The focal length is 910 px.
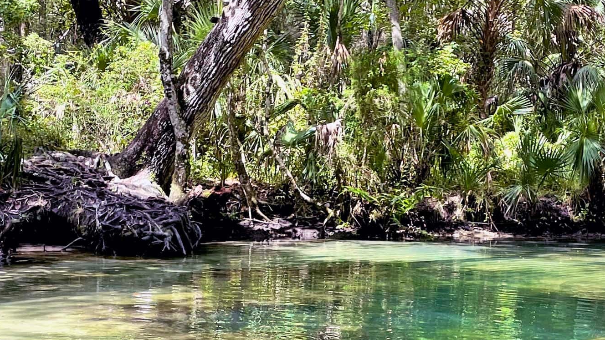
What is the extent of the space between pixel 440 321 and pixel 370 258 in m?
4.79

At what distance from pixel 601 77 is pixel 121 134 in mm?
9981

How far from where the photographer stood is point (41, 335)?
611 cm

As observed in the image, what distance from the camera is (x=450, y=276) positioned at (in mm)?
9724

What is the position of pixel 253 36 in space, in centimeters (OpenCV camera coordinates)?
(-66, -180, 1242)

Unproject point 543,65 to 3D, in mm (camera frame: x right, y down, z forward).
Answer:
(6148, -2677, 22934)

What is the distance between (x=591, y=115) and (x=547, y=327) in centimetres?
939

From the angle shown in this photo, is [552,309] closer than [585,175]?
Yes

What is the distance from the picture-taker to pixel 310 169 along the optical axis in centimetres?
1463

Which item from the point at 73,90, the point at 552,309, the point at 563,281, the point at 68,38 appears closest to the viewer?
the point at 552,309

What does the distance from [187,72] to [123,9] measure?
28.8ft

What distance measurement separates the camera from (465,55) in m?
19.2

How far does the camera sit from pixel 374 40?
56.4ft

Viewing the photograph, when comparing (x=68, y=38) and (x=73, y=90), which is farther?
(x=68, y=38)

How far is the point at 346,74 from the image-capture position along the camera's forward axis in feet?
49.2

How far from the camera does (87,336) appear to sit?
6096 millimetres

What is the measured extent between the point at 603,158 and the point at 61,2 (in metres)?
19.9

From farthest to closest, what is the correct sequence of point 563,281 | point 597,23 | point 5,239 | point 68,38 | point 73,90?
point 68,38 → point 597,23 → point 73,90 → point 5,239 → point 563,281

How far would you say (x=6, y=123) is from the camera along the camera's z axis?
40.5ft

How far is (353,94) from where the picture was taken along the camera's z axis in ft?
48.1

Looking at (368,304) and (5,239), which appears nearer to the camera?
(368,304)

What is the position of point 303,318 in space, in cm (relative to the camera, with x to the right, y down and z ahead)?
(1, 114, 698)

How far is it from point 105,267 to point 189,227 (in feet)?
7.14
